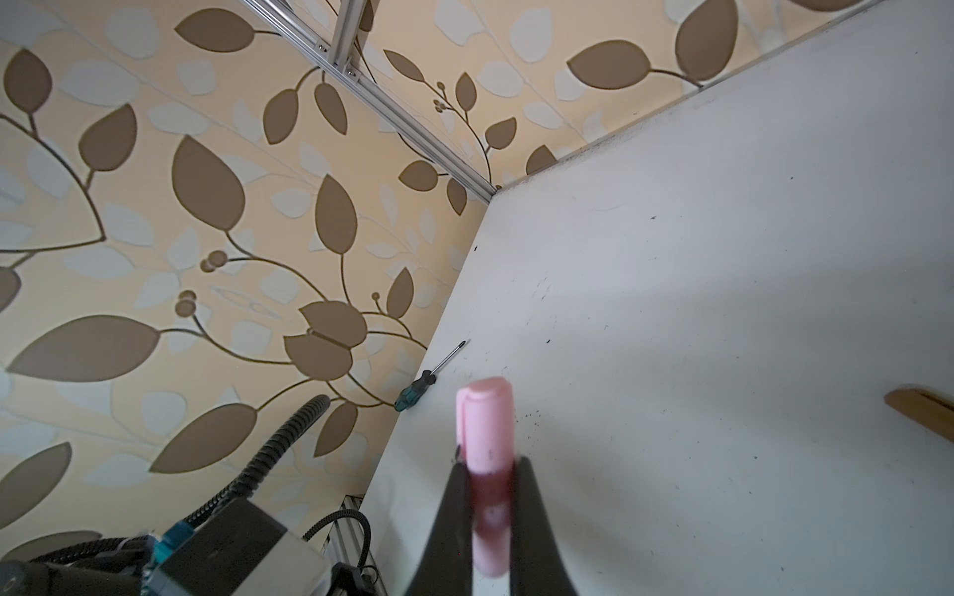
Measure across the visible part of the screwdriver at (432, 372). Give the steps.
Physical size ≈ 19.3 cm
Endpoints: (395, 410), (465, 340)
Apparent size = √((465 - 395)² + (410 - 340)²) = 99 px
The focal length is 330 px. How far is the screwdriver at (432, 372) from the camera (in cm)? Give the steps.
Depth = focal length × physical size / apparent size = 330 × 19.3 / 99 = 64.3 cm
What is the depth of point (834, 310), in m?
0.229
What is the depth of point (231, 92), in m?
0.611
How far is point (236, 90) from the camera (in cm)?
61.4
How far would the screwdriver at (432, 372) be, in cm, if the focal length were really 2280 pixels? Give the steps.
Depth = focal length × physical size / apparent size = 2280 × 19.3 / 99 = 444.5 cm
